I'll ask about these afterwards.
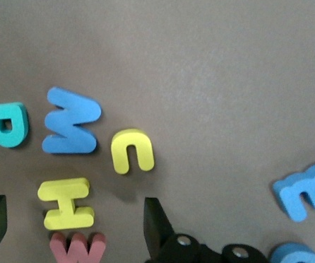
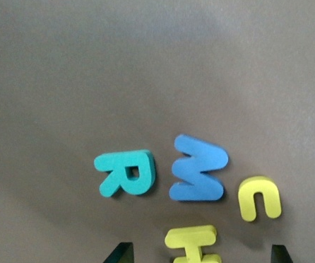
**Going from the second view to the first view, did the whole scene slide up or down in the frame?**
up

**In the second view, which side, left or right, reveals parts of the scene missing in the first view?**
left

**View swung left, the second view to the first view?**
no

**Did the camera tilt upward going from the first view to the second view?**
yes

